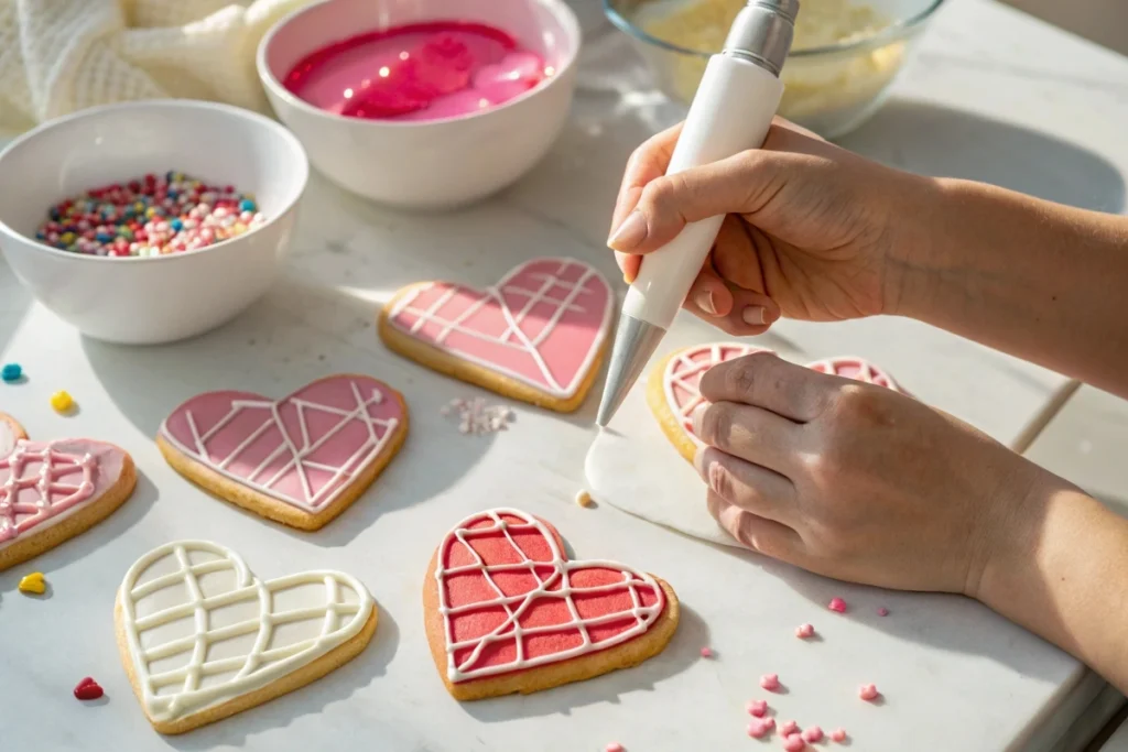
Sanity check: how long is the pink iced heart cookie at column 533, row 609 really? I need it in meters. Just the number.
0.072

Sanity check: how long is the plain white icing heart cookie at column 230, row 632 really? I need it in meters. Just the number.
0.073

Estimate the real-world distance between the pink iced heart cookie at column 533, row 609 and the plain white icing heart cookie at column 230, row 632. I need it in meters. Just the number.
0.086

